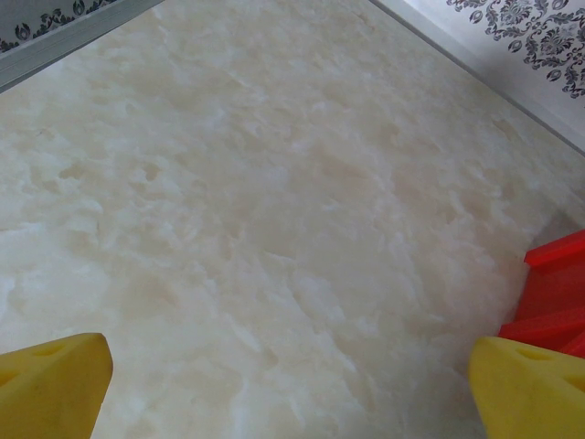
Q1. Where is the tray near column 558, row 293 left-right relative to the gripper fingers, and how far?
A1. right: 21 centimeters

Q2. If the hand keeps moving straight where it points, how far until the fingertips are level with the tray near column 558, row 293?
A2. about 16 centimeters

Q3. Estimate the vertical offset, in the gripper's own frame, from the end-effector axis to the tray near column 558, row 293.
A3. down: 10 centimeters

